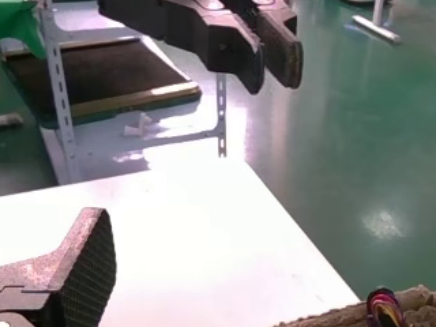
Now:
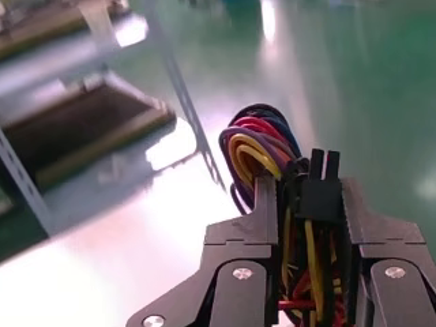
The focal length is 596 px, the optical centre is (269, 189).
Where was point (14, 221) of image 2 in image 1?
[10, 136]
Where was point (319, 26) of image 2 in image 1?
[328, 46]
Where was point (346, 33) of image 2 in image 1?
[354, 61]
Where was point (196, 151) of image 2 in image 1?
[212, 132]
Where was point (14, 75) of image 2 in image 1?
[80, 15]
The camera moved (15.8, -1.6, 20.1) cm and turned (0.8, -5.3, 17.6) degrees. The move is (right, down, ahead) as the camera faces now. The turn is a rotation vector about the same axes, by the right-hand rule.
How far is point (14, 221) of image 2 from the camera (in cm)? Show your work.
Same point in image 1: (10, 136)
Lens distortion: small
With the camera's turn undone = (10, 136) rotated by (-0.8, 5.3, -17.6) degrees = (70, 216)
Shift in x = 70 - 14 = 56 px
Pixels from centre = 70 - 269 = -199 px
Depth = (focal length * move right - pixels from centre * move ahead) / shift = (596 * 15.8 - (-199) * 20.1) / 56 = (9416.8 - (-3999.9)) / 56 = 13416.7 / 56 = 239.6 cm
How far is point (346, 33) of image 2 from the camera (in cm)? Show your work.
Same point in image 1: (354, 61)
Lens distortion: small
With the camera's turn undone = (354, 61) rotated by (-0.8, 5.3, -17.6) degrees = (368, 39)
Shift in x = 368 - 346 = 22 px
Pixels from centre = 368 - 269 = 99 px
Depth = (focal length * move right - pixels from centre * move ahead) / shift = (596 * 15.8 - 99 * 20.1) / 22 = (9416.8 - 1989.9) / 22 = 7426.9 / 22 = 337.6 cm
